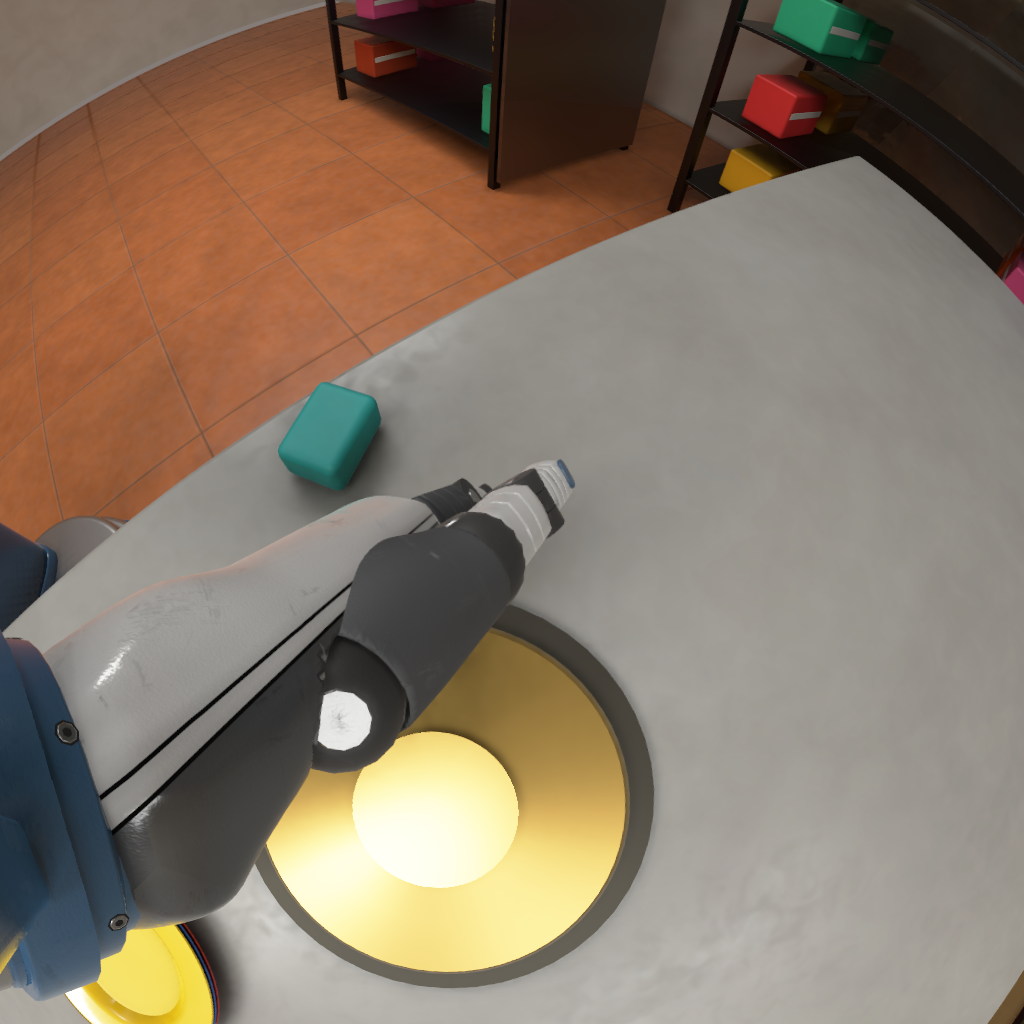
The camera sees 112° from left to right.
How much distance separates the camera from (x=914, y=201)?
2.546ft

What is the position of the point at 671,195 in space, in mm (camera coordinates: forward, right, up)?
(1952, 707, 1402)

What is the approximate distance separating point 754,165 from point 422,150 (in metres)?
1.56

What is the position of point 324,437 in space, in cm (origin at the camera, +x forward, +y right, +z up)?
(39.7, -15.0, 5.9)

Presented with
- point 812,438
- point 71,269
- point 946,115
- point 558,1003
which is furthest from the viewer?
point 71,269

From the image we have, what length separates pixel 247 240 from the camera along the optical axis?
182.1cm

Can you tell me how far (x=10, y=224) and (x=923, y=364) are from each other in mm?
4698

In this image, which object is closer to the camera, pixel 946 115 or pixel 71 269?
pixel 946 115

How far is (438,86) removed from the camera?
2124 mm

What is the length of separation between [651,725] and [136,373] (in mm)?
2005

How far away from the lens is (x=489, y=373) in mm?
478

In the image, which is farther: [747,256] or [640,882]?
[747,256]

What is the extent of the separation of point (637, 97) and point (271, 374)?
2.10m

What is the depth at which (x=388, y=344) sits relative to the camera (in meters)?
1.61

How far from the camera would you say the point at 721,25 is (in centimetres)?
180.5

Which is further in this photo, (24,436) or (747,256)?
(24,436)

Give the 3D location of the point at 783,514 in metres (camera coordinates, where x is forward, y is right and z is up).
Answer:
(0.440, 0.251, -0.002)

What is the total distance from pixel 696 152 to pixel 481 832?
2.34m

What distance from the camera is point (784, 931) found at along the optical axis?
0.958 feet

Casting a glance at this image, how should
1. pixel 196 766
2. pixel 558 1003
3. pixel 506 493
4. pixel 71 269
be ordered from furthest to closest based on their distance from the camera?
pixel 71 269, pixel 558 1003, pixel 506 493, pixel 196 766

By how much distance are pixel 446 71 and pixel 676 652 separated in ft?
10.67

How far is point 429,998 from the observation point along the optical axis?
26.7cm

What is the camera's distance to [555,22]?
133.7 cm
